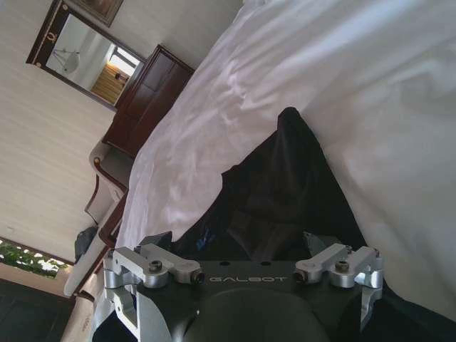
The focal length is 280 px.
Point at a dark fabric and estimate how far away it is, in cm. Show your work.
Position in the image: (84, 238)
Opposite edges: (74, 256), (91, 227)
Span in pixels = sqrt((91 - 74)**2 + (256 - 227)**2) = 34 px
Physical span ~ 41.7 cm
Depth = focal length * physical span / span in pixels = 280 * 41.7 / 34 = 343.4 cm
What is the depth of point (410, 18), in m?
0.288
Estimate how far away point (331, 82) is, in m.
0.351
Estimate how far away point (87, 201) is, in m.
3.662
